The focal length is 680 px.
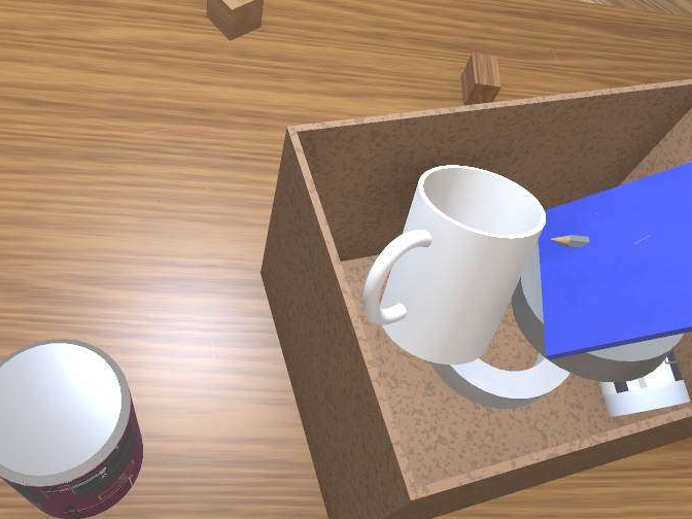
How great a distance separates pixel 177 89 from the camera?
580 millimetres

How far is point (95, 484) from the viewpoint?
0.345 metres

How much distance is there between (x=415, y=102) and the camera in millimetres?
626

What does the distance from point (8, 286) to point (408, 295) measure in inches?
10.90

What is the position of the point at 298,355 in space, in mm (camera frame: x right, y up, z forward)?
(-31, -62, 435)

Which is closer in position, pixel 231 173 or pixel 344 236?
pixel 344 236

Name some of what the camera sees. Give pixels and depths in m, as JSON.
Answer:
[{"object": "can", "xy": [60, 427], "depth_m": 0.324}, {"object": "block", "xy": [480, 79], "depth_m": 0.612}, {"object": "tile", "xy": [639, 264], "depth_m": 0.393}, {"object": "mug", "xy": [454, 264], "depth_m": 0.393}]

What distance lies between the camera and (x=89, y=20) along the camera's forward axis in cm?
59.9

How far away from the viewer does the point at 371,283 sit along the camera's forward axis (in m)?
0.390

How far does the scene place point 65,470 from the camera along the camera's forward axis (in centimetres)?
31.5

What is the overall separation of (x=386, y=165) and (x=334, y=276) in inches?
4.65

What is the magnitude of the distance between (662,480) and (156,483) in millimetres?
355

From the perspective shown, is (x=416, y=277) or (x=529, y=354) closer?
(x=416, y=277)

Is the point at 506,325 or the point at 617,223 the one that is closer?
the point at 617,223

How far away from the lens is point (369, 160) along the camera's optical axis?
0.410 metres

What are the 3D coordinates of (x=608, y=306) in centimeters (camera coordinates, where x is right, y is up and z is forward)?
(15.1, -2.7, 39.2)

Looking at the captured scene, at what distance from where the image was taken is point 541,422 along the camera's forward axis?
0.491 meters

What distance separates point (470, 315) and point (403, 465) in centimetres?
14.7
